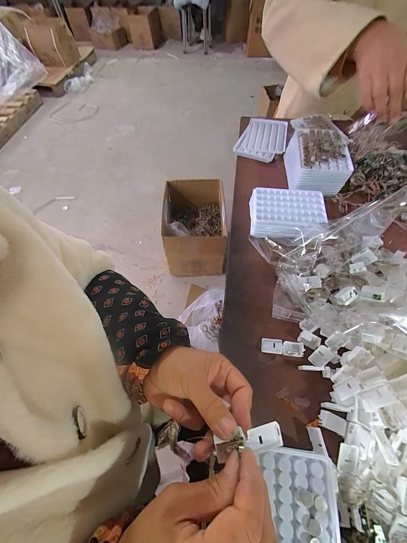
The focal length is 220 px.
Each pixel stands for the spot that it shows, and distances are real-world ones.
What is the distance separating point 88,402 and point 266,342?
22.7 centimetres

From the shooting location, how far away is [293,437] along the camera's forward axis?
0.265 meters

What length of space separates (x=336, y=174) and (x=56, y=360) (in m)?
0.499

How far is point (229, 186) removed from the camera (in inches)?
63.30

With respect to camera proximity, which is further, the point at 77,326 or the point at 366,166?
the point at 366,166

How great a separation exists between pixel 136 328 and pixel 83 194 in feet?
5.183

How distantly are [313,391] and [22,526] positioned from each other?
0.966 ft

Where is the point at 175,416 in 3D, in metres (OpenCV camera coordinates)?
(-0.026, 0.136, 0.209)

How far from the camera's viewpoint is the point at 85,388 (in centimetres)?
21.5

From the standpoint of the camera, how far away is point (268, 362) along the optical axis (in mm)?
305

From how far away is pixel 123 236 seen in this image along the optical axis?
4.679 feet

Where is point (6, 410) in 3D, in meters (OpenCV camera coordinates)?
(-0.105, 0.074, 0.120)

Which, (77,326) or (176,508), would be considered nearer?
(176,508)

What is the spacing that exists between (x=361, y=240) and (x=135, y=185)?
1.514 m

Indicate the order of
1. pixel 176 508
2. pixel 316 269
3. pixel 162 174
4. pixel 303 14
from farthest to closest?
pixel 162 174 > pixel 303 14 > pixel 316 269 > pixel 176 508

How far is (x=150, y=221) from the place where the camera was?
53.47 inches

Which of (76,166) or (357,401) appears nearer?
(357,401)

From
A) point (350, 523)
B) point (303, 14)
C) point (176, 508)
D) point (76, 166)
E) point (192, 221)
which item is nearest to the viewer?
point (176, 508)

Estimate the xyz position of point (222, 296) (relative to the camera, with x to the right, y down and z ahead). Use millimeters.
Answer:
(64, 81, 740)

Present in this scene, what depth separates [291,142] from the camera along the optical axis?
1.574 feet

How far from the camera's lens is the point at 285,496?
21.7 cm

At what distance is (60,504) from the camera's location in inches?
6.60

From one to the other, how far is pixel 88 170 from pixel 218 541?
2.007 m
